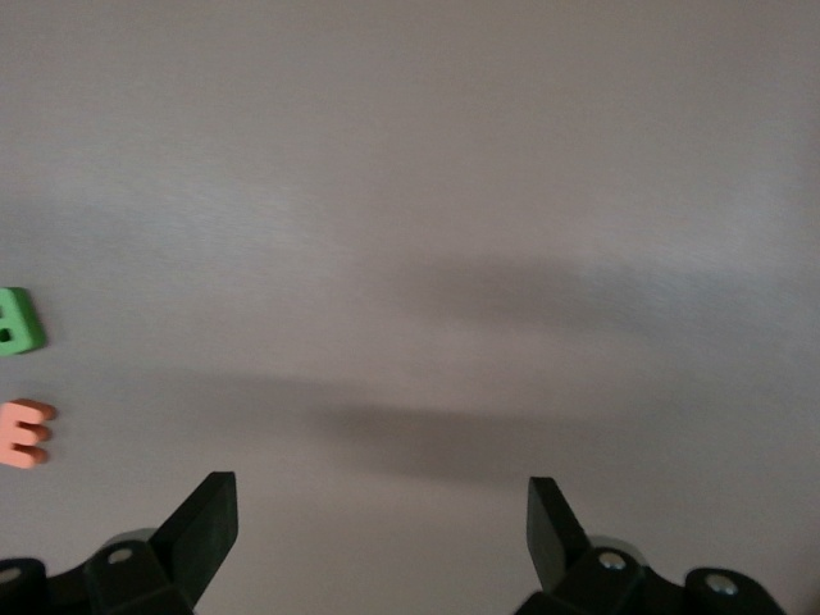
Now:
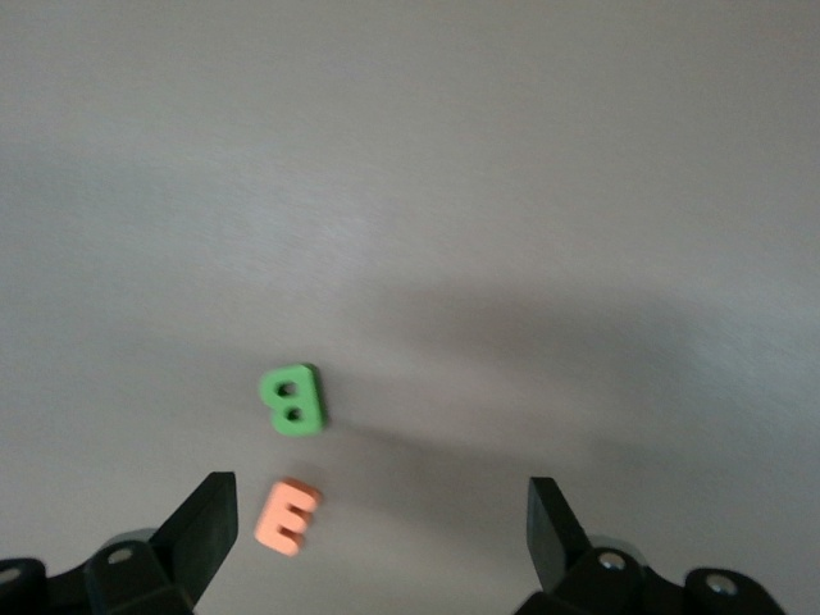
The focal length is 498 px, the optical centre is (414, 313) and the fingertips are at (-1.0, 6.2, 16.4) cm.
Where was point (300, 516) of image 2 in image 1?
[33, 431]
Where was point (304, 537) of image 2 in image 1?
[44, 451]
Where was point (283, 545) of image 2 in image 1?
[18, 459]
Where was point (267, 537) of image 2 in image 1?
[0, 455]
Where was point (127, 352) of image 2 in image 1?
out of view
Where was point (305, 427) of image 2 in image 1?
[16, 345]
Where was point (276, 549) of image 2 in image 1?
[10, 464]
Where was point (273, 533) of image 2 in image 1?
[6, 450]
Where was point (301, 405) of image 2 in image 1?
[9, 326]
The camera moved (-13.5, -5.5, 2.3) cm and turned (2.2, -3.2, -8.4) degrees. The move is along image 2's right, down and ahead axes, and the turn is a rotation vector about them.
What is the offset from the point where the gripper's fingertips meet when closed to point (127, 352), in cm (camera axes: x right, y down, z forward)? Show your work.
Same point in image 1: out of view, so can't triangulate
Estimated depth ≈ 23.5 cm
Right of the camera ≈ -13.7 cm
Down from the camera ≈ 1.9 cm
From the fingertips = (right, down, depth) - fingertips = (-13.7, 1.9, 23.5) - (-1.0, 6.2, 16.4) = (-12.7, -4.3, 7.1) cm
Between the fingers? no
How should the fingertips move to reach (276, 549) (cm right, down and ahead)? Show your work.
Same point in image 1: (10, 464)
Lens distortion: small
With the camera's turn undone = (10, 464) rotated by (-2.2, 3.2, 8.4) degrees = (32, 421)
Parallax in x = 32 - 276 = -244 px
Pixels from centre = 32 - 414 = -382 px
Depth = (focal length · move right - pixels from centre · move ahead) / parallax = (498 · (-13.5) - (-382) · 2.3) / (-244) = (-6723 - (-878.6)) / (-244) = -5844.4 / (-244) = 24.0 cm
Right of the camera = (x - centre x) · depth / focal length = (276 - 414) · 24.0 / 498 = -6.7 cm
Down from the camera = (y - centre y) · depth / focal length = (549 - 313) · 24.0 / 498 = 11.4 cm
From the fingertips = (right, down, depth) - fingertips = (-6.7, 11.4, 24.0) - (-1.0, 6.2, 16.4) = (-5.7, 5.2, 7.6) cm
Between the fingers? no
